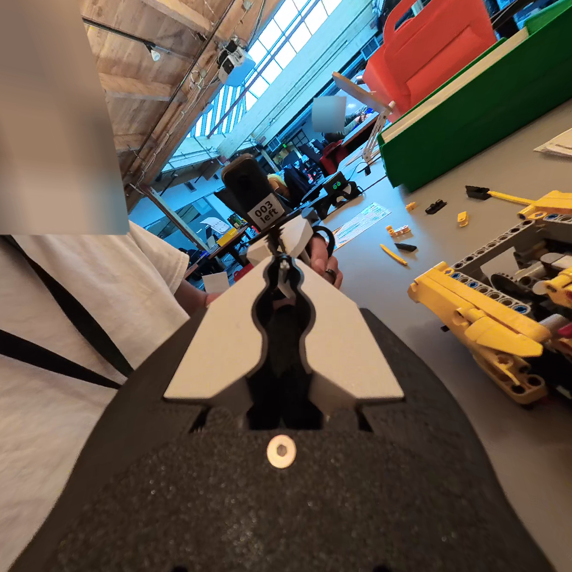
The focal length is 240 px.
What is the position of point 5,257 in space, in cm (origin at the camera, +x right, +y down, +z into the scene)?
(-25.5, -2.6, 21.9)

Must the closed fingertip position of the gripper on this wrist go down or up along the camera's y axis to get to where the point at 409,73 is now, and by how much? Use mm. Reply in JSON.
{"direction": "up", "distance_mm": 654}

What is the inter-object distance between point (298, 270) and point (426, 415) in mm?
78

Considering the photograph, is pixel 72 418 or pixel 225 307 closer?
pixel 225 307

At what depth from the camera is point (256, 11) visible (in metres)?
3.843

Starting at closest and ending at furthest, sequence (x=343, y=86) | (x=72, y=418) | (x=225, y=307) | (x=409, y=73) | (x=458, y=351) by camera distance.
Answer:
1. (x=225, y=307)
2. (x=458, y=351)
3. (x=72, y=418)
4. (x=409, y=73)
5. (x=343, y=86)

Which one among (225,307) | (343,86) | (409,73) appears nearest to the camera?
(225,307)

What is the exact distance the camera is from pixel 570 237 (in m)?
0.146

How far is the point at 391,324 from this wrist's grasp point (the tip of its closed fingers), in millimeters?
141

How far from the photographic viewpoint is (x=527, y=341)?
10.6 centimetres

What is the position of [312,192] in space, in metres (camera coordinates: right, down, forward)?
(0.155, -0.547, 1.396)

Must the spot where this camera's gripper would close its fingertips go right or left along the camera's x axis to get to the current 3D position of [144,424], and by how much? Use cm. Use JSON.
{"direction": "left", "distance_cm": 3.3}

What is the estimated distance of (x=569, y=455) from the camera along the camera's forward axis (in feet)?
0.347

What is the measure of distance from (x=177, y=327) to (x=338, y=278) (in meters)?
0.216

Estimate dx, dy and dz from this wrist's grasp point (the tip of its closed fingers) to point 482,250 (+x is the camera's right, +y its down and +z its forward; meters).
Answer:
(0.139, -0.010, 0.017)

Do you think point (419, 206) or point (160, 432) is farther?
point (419, 206)

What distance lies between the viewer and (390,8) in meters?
4.697

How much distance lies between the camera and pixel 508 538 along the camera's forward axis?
0.137 ft

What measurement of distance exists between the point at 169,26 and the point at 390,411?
5.297 metres

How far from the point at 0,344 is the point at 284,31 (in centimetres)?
705.4

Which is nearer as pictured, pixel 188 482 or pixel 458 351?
pixel 188 482

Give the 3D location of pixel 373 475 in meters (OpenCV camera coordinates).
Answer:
(0.017, 0.036, 0.046)

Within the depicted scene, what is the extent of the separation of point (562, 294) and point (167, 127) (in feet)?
20.430

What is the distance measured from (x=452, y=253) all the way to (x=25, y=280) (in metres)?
0.418

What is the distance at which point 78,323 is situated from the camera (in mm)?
232

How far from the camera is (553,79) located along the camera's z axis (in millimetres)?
320

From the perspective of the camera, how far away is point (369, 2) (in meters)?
4.731
